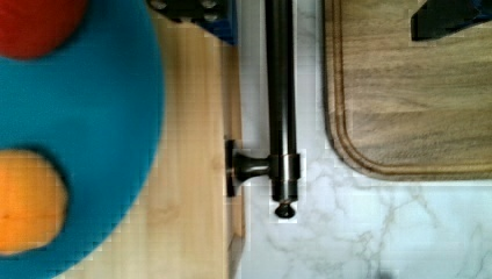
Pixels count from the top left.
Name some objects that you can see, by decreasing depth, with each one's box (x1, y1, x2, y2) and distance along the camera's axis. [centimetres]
- wooden cutting board: [325, 0, 492, 180]; 33.1 cm
- dark metal bar handle: [265, 0, 301, 219]; 26.5 cm
- blue plate: [0, 0, 164, 279]; 22.8 cm
- orange fruit: [0, 150, 68, 256]; 19.6 cm
- red fruit: [0, 0, 88, 59]; 18.5 cm

